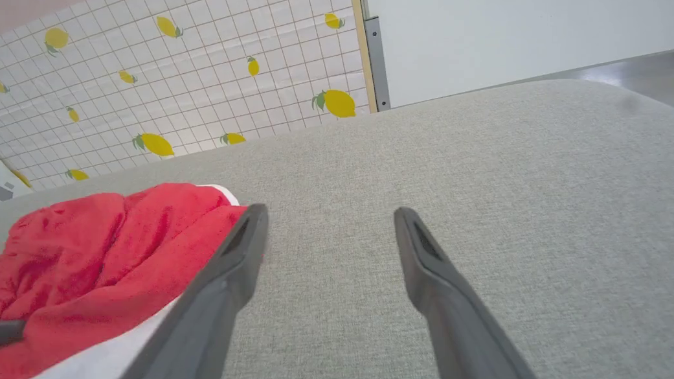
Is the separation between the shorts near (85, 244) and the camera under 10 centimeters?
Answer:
Nope
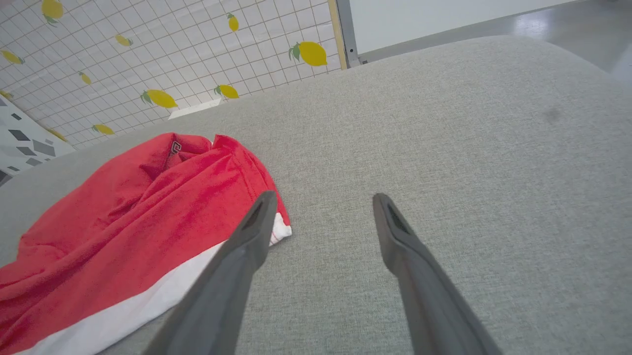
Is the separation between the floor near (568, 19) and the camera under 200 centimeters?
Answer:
Yep
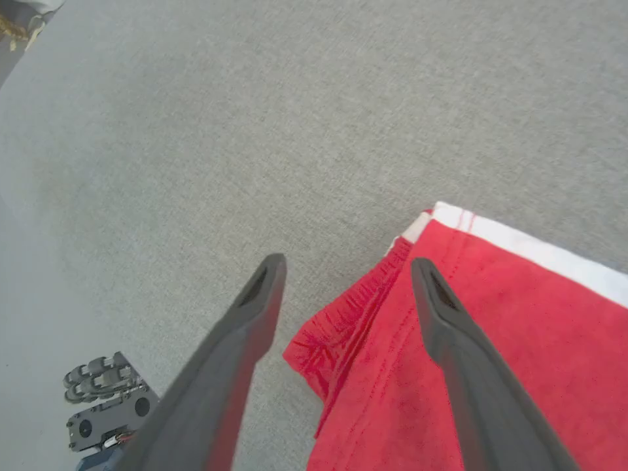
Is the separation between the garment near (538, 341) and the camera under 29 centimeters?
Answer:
Yep
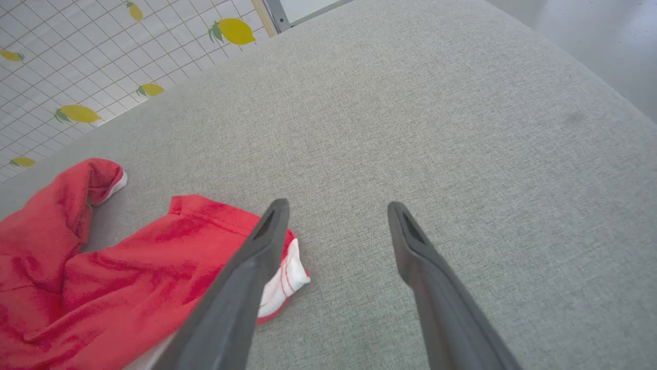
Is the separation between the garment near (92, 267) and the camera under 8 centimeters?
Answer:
Nope
